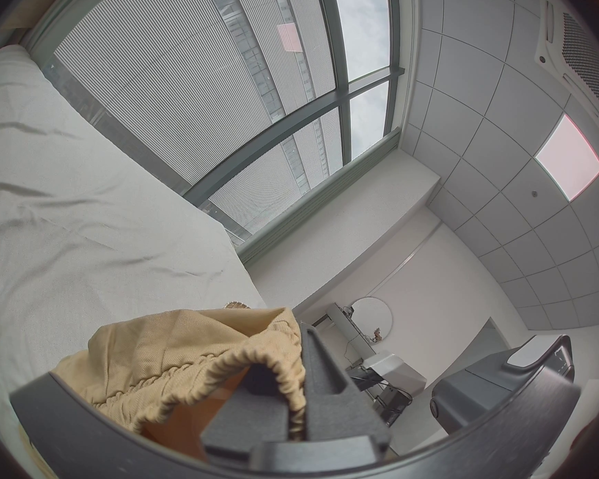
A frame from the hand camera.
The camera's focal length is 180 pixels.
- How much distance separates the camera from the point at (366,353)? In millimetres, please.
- about 1890 mm
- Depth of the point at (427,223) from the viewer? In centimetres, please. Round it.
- about 258 cm
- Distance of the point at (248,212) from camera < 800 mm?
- nope
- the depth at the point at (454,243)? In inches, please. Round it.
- about 94 in
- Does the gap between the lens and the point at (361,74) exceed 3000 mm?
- nope
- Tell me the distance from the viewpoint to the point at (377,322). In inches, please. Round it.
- about 90 in
